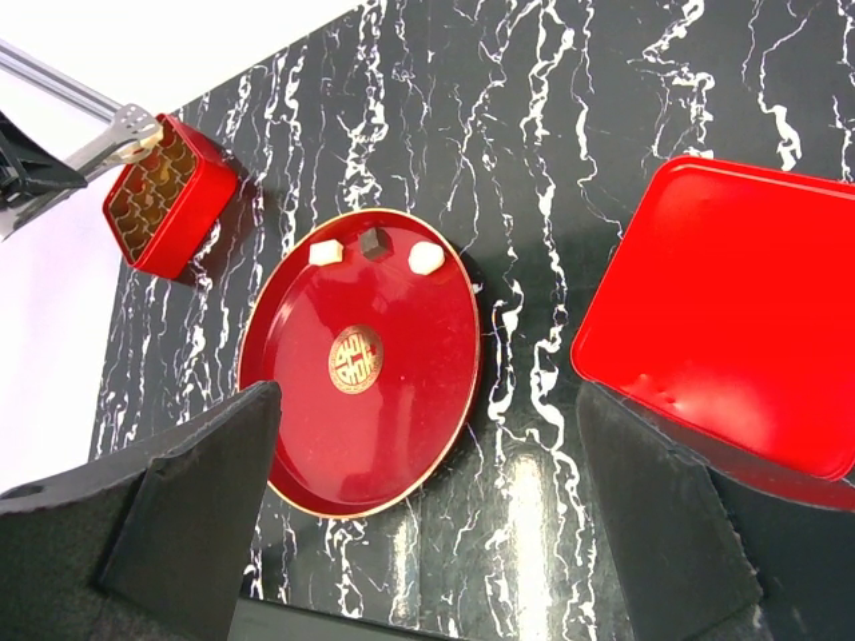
With the gold emblem as reference, answer right or left: where is the red lid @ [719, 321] in the image? Answer: right
If the gripper were moved 7.6 inches forward, would its fingertips stop short of the red lid? Write 1 for yes and 0 for no. Answer: 0
Taking the gold emblem as the reference, is the red lid farther or closer from the camera's point of view? Answer: closer
